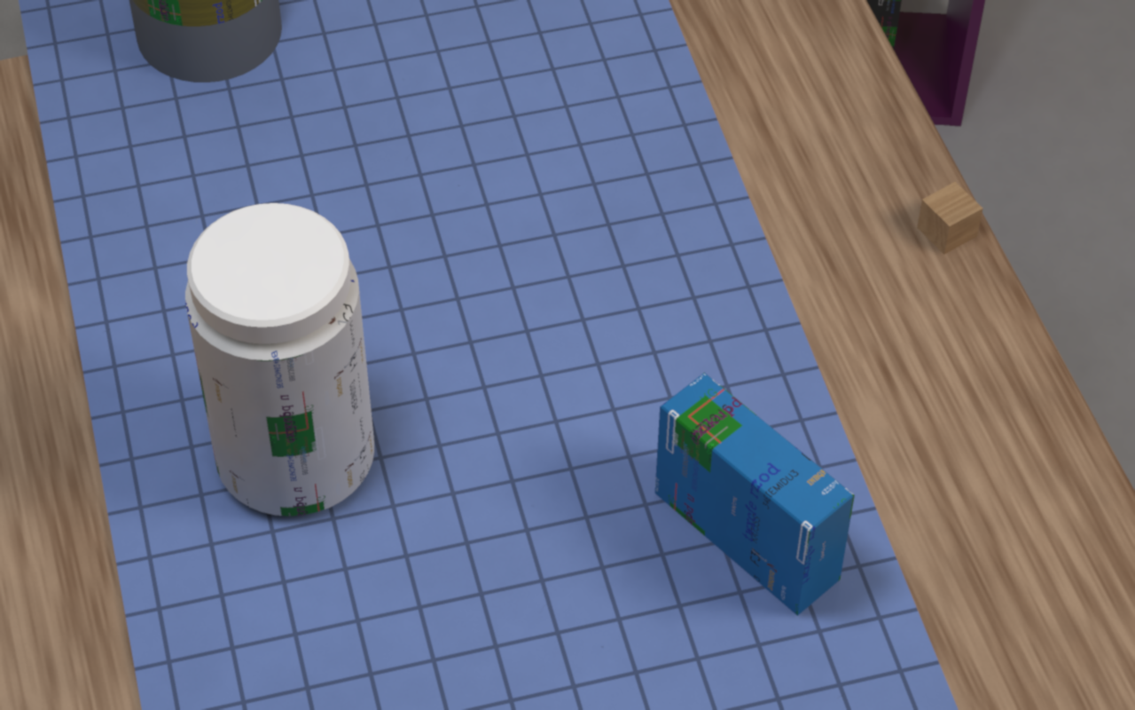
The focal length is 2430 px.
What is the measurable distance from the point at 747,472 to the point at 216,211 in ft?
1.074

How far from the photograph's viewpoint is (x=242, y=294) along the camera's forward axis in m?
0.985

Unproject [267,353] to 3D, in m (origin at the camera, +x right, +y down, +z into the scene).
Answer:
(-0.122, -0.001, 0.989)

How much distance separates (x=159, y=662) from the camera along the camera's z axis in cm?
103.9

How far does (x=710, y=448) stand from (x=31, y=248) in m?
0.369

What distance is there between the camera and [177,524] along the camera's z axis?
1.083m

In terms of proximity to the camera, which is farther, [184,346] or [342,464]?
[184,346]

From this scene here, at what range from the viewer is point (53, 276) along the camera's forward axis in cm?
117.4

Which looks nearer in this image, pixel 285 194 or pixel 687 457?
pixel 687 457

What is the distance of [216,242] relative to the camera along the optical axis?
39.43 inches

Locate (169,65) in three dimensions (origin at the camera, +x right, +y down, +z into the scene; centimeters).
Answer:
(-20.4, -14.8, 124.5)

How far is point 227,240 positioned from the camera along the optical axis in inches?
39.47

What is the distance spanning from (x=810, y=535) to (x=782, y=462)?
3.6 centimetres

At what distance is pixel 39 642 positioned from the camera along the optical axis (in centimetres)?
104.8

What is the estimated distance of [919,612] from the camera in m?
1.059

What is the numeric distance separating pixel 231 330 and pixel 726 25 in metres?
0.405

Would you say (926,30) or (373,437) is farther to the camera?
(926,30)

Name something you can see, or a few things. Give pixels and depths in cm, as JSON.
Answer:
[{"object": "cube", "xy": [950, 217], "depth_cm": 117.2}, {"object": "box", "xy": [752, 493], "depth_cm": 102.2}]
